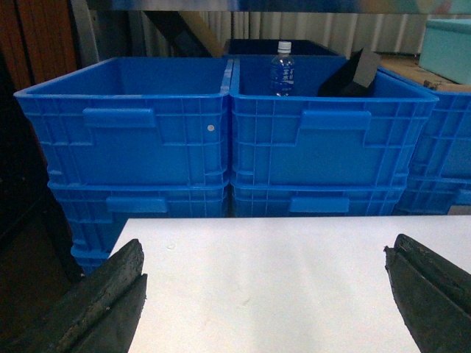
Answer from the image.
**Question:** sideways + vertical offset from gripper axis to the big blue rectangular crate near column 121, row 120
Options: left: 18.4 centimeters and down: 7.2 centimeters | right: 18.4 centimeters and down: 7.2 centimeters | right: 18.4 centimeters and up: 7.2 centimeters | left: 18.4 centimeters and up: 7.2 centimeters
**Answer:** left: 18.4 centimeters and down: 7.2 centimeters

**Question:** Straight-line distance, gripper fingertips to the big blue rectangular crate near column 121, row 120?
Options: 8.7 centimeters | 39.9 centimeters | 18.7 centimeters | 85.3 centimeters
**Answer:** 39.9 centimeters

